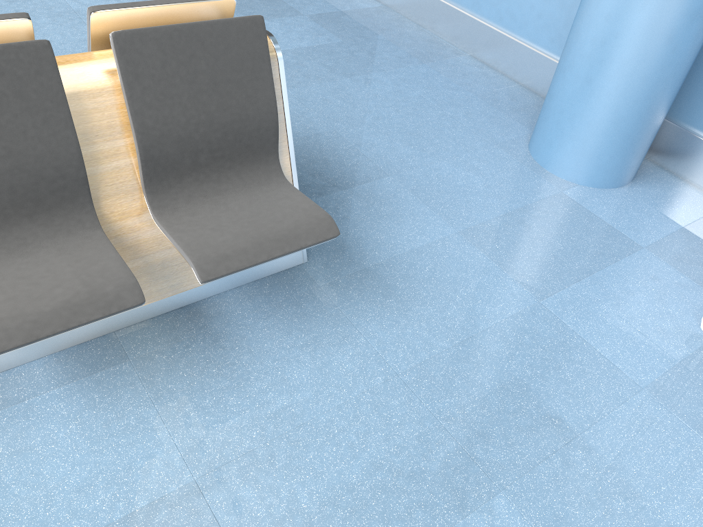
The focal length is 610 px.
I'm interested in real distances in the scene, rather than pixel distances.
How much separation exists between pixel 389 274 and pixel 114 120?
3.82ft

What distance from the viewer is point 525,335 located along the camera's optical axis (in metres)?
2.29

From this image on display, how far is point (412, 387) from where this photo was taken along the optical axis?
204 cm

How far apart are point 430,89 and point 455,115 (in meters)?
0.33

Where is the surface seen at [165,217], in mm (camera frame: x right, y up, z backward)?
(-592, 145, -1940)

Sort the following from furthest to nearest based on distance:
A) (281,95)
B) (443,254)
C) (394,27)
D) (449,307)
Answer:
(394,27) → (443,254) → (449,307) → (281,95)

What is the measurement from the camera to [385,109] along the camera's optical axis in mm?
3521

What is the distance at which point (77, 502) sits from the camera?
1.61 metres

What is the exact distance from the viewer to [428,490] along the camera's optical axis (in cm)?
177

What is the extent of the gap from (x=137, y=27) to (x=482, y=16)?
2860 mm

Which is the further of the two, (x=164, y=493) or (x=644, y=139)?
(x=644, y=139)

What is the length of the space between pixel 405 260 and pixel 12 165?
146cm

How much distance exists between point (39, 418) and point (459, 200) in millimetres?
1978

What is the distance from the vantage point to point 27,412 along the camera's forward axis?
5.87ft

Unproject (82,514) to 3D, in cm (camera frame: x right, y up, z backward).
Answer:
(-70, -66, -159)

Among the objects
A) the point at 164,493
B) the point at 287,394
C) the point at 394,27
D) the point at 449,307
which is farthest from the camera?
the point at 394,27

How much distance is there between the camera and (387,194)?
2.87m

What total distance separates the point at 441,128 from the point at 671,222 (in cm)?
128

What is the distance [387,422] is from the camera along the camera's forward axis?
193 cm

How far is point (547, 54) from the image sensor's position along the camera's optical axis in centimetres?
382

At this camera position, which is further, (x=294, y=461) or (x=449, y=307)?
(x=449, y=307)

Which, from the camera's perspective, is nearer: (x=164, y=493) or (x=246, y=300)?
(x=164, y=493)

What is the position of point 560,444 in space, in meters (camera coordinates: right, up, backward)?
(0.67, -0.58, -1.95)
